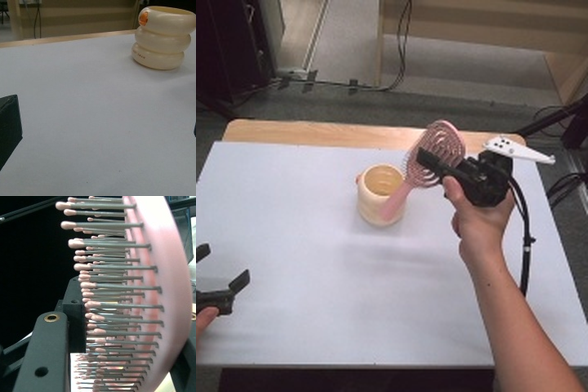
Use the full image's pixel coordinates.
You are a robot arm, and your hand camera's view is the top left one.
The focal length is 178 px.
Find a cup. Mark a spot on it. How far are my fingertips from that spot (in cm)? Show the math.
Where the fingertips would meet: pixel (105, 108), depth ≈ 11.2 cm
Cup: pixel (165, 37), depth ≈ 30.1 cm
Ahead = object depth - fingertip depth = 30.1 - 11.2 = 18.9 cm
Right of the fingertips ≈ 12.1 cm
Down from the fingertips ≈ -11.0 cm
Straight-line distance = sqrt(ahead^2 + right^2 + down^2) = sqrt(18.9^2 + 12.1^2 + (-11.0)^2) = 25.0 cm
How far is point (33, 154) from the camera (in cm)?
16.4
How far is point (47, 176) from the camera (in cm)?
14.7
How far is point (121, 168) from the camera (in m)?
0.159
